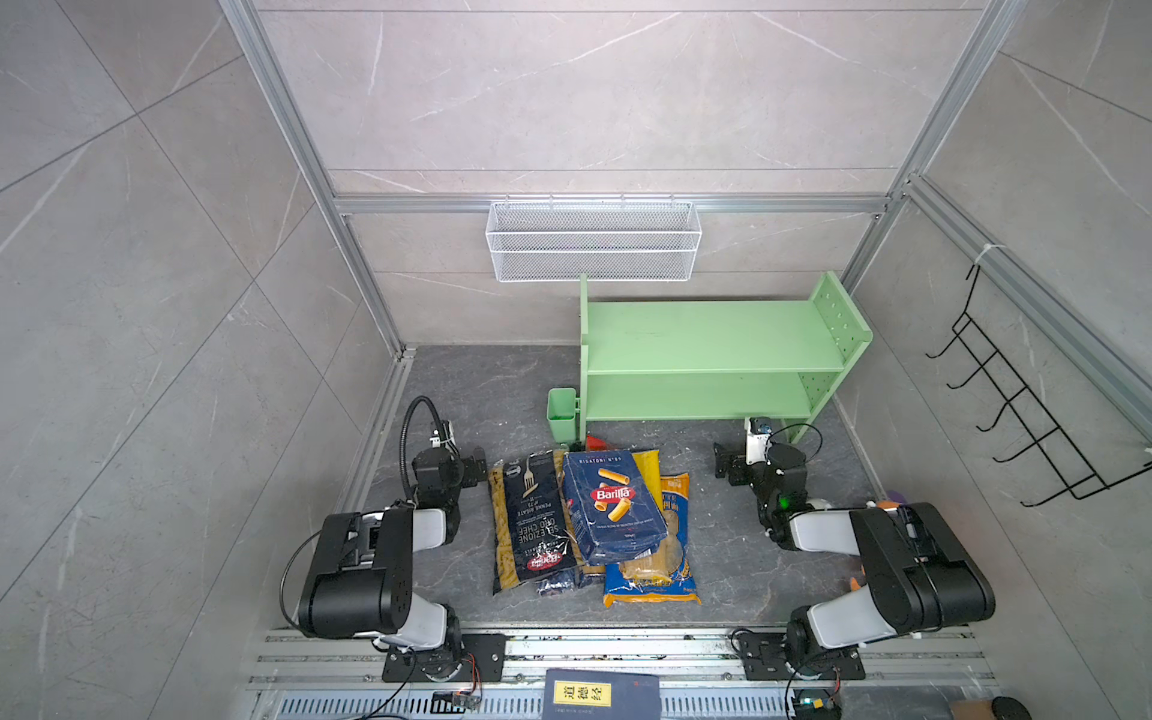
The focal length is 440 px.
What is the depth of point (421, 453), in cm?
75.8
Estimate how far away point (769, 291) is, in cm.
112.7
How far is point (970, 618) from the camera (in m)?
0.45
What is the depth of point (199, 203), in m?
0.64
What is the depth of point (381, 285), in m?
1.12
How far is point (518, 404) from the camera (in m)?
1.10
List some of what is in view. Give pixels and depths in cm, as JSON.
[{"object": "white wire mesh basket", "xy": [667, 249], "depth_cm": 89.6}]
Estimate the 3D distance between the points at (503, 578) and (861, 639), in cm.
56.2
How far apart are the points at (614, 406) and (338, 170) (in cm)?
75.2
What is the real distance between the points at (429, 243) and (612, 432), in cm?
62.1
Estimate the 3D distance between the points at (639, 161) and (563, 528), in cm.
73.2
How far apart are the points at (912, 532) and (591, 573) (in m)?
0.51
